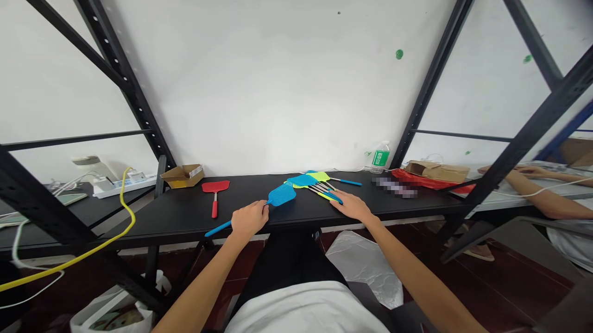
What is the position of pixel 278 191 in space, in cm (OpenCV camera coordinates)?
(-6.8, 10.6, 48.2)

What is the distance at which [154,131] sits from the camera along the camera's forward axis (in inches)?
22.21

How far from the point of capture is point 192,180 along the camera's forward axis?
0.618 meters

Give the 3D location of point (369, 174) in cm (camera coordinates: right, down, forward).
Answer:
(39.4, 5.6, 83.3)

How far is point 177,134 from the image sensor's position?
0.628 m

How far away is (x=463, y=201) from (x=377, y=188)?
0.950 feet

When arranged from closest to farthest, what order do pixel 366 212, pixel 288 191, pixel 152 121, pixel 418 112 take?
pixel 366 212 < pixel 288 191 < pixel 152 121 < pixel 418 112

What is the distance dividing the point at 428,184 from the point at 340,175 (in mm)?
384

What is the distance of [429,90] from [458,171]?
477mm

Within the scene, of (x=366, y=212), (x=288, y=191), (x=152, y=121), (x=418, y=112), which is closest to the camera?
(x=366, y=212)

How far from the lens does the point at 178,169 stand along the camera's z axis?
674 millimetres

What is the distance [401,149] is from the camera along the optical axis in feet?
2.669

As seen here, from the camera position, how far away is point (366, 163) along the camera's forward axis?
2.746ft

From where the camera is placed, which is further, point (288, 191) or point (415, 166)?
point (415, 166)

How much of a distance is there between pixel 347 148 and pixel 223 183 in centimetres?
64.8

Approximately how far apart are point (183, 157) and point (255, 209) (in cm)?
55.9

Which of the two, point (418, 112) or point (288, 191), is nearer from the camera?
point (288, 191)

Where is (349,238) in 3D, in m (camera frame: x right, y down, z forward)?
(0.378, 0.720, 1.113)

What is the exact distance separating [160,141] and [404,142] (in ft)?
3.805

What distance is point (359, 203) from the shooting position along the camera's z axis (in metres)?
0.462

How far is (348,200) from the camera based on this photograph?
1.557 feet

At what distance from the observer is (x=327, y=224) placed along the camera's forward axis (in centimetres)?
48.3

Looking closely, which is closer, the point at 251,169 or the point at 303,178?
the point at 303,178
